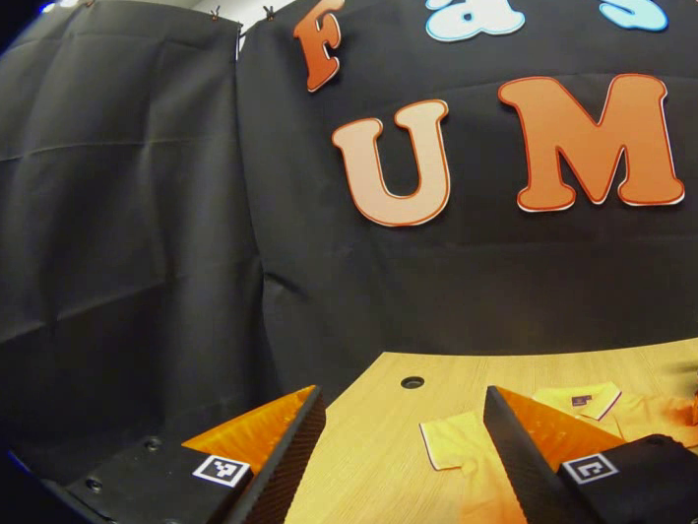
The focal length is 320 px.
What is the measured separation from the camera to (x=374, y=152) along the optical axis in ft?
2.29

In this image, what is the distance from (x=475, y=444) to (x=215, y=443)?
395mm

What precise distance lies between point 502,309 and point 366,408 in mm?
368

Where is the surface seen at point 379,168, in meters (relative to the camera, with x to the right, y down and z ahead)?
(0.066, -0.246, 0.701)

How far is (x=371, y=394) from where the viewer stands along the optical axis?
1.846ft

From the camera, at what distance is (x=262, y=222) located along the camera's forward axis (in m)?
0.98

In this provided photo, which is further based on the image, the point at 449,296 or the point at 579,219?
the point at 449,296

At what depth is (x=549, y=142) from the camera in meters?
0.47

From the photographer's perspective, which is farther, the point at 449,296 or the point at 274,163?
the point at 274,163

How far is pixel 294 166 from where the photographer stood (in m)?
0.87

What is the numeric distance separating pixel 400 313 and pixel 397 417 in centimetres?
33.7

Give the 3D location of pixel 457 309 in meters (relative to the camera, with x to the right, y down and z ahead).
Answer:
(0.242, 0.124, 0.673)

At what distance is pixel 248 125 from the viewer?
962mm

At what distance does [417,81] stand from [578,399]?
31.26 inches

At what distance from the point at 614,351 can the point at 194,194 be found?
114.9 centimetres

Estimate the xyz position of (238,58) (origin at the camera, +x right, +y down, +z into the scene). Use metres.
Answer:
(-0.513, -0.953, 1.011)

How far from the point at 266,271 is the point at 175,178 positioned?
1.466ft

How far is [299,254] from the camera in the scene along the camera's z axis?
912 millimetres

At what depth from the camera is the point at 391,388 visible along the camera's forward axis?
568 millimetres

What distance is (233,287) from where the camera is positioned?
2.946 feet
